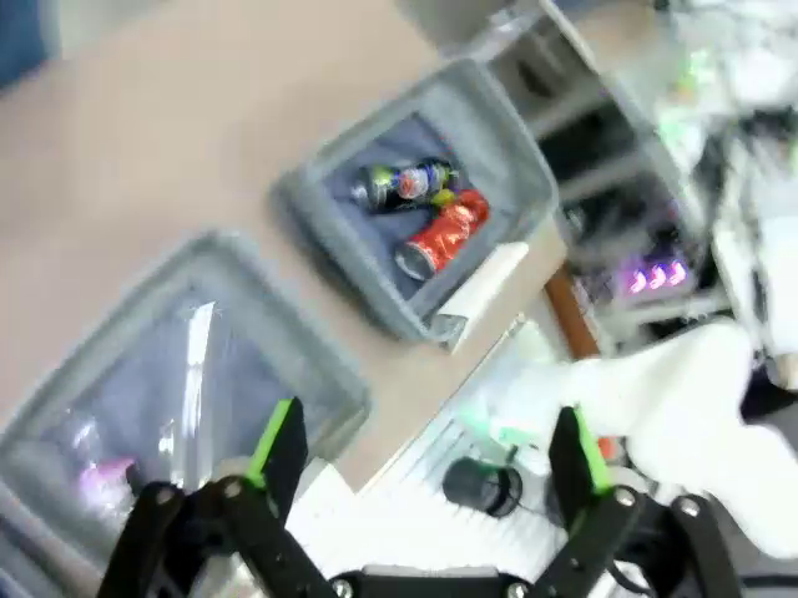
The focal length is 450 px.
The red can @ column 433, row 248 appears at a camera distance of 19.3 inches.
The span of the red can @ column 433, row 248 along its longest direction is 5.2 inches.
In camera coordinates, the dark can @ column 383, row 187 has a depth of 18.4 inches.
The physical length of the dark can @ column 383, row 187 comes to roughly 4.9 inches.
